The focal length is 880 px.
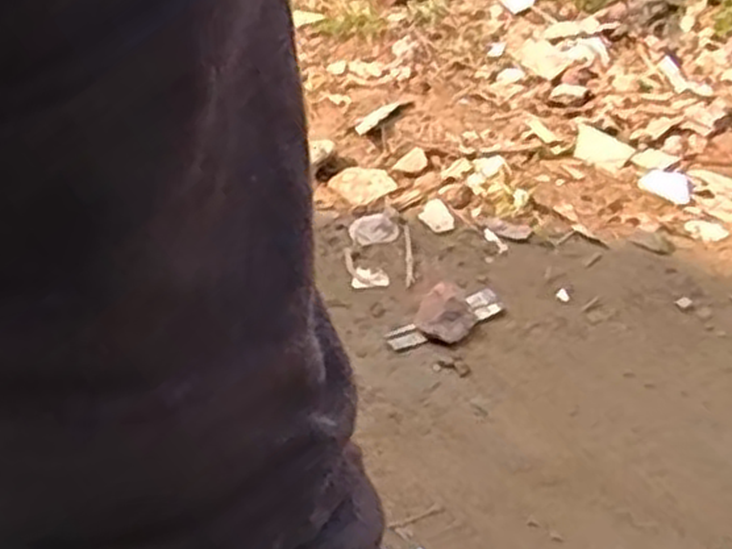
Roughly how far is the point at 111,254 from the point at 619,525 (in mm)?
584

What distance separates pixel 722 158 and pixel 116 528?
928mm

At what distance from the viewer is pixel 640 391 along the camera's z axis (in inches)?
29.94

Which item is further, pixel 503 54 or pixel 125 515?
pixel 503 54

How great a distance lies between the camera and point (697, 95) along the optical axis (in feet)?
3.43

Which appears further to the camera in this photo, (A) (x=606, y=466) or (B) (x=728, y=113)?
(B) (x=728, y=113)

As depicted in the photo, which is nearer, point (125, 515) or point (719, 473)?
point (125, 515)

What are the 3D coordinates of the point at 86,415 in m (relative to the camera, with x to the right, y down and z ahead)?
(-0.049, 0.025, 0.149)

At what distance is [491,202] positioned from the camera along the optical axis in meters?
0.94

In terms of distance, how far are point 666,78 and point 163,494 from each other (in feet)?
3.32

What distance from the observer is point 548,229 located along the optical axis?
0.91 m

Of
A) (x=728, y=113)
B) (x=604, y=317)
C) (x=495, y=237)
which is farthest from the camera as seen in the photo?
(x=728, y=113)

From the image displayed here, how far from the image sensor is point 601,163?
0.98 meters

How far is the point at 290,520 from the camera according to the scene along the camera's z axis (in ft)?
0.59

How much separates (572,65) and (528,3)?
0.17 meters

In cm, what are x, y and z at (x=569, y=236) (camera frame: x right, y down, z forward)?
(20.0, -3.7, 90.3)

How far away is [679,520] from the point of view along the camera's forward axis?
659 millimetres

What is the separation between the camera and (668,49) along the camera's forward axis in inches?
43.80

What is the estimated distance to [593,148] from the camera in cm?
99.5

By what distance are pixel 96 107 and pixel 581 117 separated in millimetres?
936

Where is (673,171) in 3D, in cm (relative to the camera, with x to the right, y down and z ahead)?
(31.8, -10.6, 96.1)

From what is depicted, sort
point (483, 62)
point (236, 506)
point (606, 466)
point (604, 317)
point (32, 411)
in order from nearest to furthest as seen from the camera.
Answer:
point (32, 411) < point (236, 506) < point (606, 466) < point (604, 317) < point (483, 62)

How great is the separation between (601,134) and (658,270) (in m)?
0.21
